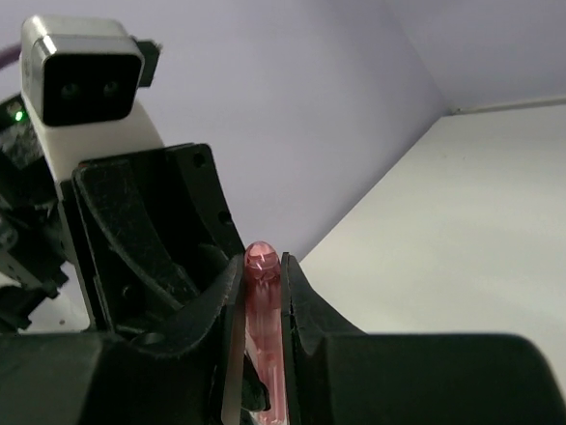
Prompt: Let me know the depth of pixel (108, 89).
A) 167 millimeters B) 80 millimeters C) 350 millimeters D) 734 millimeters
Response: A

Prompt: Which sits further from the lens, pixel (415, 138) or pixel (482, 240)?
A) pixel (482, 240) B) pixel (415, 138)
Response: B

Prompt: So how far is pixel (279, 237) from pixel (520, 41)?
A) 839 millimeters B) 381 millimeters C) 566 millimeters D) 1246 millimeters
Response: C

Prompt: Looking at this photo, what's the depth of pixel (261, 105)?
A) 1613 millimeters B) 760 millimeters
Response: B

